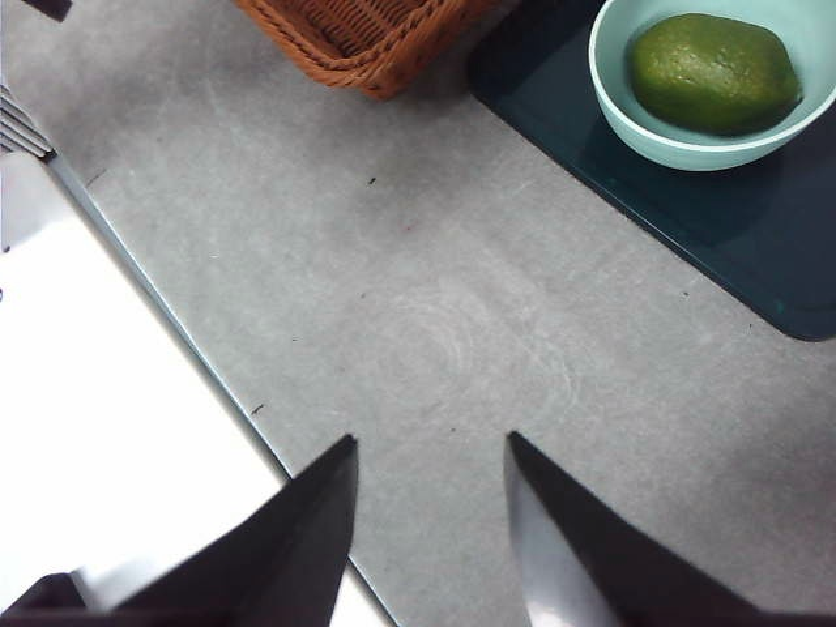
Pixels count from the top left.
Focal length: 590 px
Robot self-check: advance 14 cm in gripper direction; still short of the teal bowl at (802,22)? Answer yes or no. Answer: Yes.
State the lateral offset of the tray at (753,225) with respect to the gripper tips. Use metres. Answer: Right: 0.172 m.
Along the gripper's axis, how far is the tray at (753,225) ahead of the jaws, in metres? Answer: 0.205 m.
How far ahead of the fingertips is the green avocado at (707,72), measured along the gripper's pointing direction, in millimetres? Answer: 210 mm.
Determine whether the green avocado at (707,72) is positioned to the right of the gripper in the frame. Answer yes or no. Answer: Yes.
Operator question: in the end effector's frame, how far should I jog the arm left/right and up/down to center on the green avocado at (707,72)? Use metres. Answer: Right: 0.137 m, then up: 0.077 m.
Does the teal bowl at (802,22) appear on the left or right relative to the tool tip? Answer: Right.
